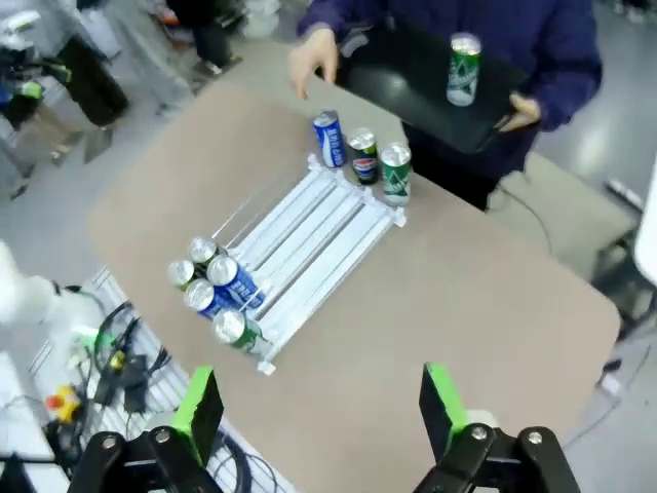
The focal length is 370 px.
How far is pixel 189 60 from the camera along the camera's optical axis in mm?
2571

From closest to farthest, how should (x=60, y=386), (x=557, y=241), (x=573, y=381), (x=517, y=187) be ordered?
(x=573, y=381)
(x=60, y=386)
(x=557, y=241)
(x=517, y=187)

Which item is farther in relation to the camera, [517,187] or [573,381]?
[517,187]

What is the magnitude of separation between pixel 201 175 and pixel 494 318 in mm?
710

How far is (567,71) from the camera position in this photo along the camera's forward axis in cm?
56.1

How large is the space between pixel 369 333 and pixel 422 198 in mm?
282

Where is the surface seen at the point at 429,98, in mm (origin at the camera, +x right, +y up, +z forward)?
(197, 310, 675)

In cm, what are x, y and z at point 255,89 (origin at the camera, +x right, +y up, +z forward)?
(-49.7, 110.7, 230.4)

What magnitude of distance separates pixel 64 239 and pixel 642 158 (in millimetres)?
3781

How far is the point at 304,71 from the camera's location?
2.074 feet

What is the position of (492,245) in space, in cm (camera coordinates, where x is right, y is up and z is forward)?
(30.0, 1.8, 64.6)

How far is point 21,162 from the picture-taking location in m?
2.56

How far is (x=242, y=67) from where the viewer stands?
2.46m

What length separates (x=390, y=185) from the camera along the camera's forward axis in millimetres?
653

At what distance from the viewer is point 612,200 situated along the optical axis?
1.55m

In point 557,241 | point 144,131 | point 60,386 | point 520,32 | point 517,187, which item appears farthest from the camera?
point 144,131

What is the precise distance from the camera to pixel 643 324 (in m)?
1.02

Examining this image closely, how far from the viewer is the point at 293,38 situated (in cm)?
250.3

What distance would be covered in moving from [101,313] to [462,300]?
2.984 ft

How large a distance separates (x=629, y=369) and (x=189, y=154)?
1899 millimetres

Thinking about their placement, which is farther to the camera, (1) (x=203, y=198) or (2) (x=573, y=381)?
(1) (x=203, y=198)

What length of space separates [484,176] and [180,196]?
2.602ft
